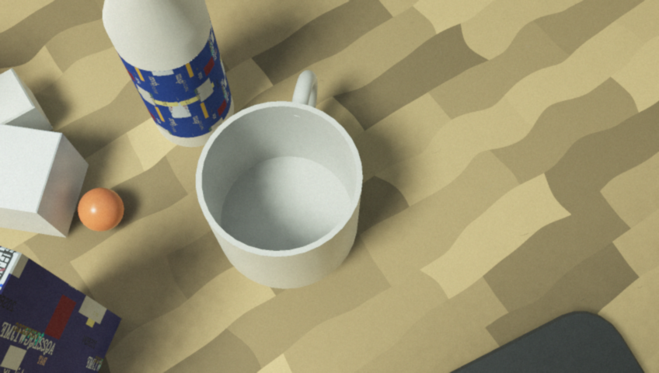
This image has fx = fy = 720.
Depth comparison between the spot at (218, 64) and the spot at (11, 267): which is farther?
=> spot at (218, 64)
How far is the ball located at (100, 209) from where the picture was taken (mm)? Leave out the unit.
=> 436
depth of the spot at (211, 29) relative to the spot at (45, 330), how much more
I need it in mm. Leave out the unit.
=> 57
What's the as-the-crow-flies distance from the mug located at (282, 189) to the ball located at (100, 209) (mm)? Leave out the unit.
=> 113
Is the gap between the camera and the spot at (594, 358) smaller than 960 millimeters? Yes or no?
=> yes
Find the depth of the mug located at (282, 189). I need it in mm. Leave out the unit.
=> 464
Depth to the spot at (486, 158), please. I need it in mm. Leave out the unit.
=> 475
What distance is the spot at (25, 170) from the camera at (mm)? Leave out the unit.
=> 418
